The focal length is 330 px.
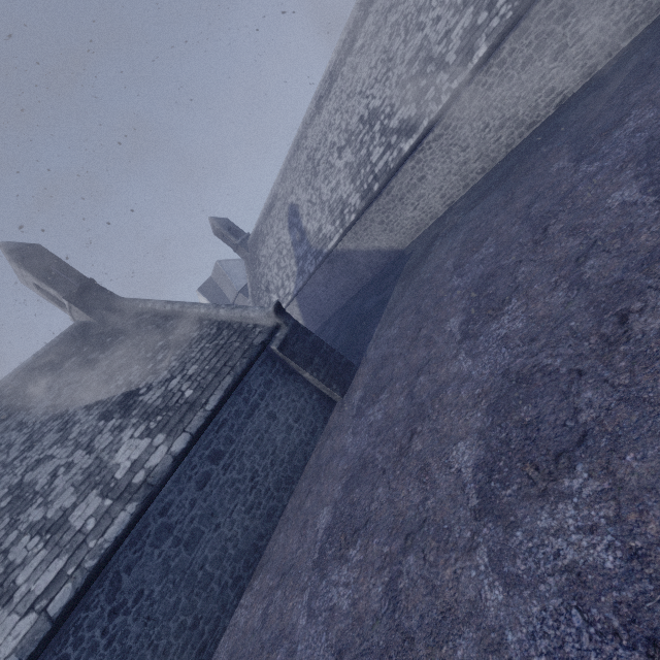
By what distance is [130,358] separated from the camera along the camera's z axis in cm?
1048

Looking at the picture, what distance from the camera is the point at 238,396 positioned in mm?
8688

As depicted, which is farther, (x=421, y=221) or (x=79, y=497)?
(x=421, y=221)

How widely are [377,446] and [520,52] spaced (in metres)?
12.4

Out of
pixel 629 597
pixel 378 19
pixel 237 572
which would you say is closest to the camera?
pixel 629 597

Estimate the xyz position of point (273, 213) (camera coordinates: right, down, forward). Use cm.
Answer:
(-431, -889, 2528)

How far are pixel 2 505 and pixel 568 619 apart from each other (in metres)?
10.7

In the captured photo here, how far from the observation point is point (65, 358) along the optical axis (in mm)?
11422

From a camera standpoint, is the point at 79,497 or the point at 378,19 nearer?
the point at 79,497

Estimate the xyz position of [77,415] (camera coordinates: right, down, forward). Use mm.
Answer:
(-6990, 2359, 9148)

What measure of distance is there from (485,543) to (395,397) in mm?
3772

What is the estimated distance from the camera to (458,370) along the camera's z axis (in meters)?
5.74

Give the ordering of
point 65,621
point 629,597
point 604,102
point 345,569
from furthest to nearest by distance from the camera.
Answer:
point 604,102, point 65,621, point 345,569, point 629,597

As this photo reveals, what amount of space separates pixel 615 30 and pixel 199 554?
16.8 metres

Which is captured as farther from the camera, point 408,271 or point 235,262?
point 235,262

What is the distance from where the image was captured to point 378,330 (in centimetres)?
1120

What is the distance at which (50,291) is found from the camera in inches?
505

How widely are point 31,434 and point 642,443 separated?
41.4 ft

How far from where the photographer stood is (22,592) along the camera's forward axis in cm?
603

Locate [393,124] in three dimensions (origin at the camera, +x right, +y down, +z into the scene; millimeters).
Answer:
(2668, -8655, 13883)

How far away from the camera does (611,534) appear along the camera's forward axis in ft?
8.44

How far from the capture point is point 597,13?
8.96m

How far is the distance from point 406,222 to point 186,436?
12972 millimetres
